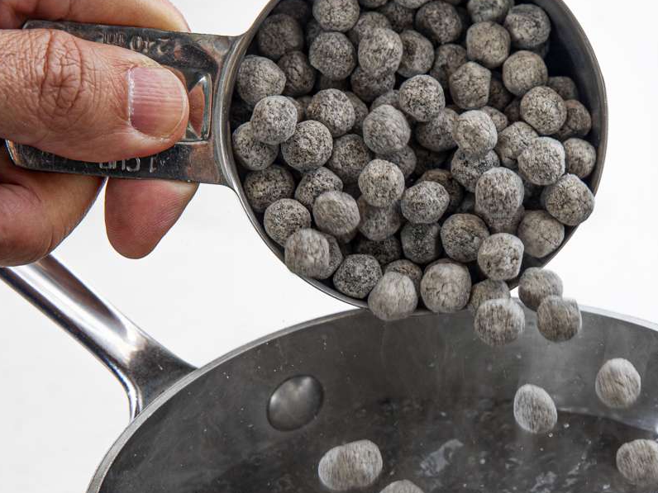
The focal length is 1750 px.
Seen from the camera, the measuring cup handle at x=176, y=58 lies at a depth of 0.38 metres.
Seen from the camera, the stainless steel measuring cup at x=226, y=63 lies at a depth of 0.38 metres.
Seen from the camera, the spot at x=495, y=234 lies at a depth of 0.39 metres.
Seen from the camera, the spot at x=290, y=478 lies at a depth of 0.41 metres.
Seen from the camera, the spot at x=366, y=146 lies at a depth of 0.40 metres.
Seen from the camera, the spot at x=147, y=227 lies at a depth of 0.47 metres.
